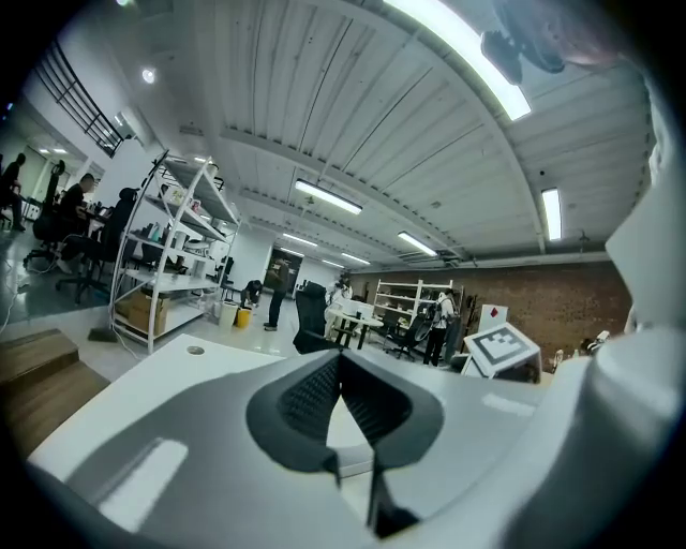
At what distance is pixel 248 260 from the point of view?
342.1 centimetres

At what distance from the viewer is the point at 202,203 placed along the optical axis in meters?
1.482

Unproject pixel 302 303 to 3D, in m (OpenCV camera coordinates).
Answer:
(-0.328, 0.260, 1.300)

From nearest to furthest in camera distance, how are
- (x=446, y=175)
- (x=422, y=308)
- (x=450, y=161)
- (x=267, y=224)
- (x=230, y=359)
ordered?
(x=230, y=359)
(x=450, y=161)
(x=446, y=175)
(x=422, y=308)
(x=267, y=224)

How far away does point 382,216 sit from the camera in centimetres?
247.8

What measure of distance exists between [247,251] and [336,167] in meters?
2.828

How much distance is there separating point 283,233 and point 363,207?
2.000 metres

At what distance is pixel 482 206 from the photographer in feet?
4.990

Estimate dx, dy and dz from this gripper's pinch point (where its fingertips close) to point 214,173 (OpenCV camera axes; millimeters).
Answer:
(-1142, -940, 969)

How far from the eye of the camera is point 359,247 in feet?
12.260

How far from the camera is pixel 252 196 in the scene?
2.587m

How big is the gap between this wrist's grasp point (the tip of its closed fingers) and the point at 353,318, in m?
1.737

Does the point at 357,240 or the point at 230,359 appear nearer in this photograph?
the point at 230,359

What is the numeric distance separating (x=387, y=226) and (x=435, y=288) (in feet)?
5.201

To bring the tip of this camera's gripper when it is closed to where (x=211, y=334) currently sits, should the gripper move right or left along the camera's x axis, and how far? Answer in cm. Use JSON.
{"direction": "left", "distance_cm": 141.8}

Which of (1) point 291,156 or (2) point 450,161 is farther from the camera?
(1) point 291,156

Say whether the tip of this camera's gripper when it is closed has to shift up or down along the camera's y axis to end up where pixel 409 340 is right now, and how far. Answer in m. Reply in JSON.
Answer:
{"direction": "down", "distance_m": 1.065}

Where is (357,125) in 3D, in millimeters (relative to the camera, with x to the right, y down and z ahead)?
(129, -1274, 1114)

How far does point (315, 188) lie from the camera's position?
1763 millimetres

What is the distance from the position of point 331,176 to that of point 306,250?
2.183 m

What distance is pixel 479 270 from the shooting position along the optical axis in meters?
2.536

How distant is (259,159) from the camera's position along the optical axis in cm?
173.0

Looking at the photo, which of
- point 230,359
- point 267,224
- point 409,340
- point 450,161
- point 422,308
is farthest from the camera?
point 267,224

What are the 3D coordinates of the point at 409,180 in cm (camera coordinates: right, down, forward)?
(75.6, -103.4, 159.6)

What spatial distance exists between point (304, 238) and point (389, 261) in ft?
6.684

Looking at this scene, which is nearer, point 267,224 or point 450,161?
point 450,161

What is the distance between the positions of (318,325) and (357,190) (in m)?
1.566
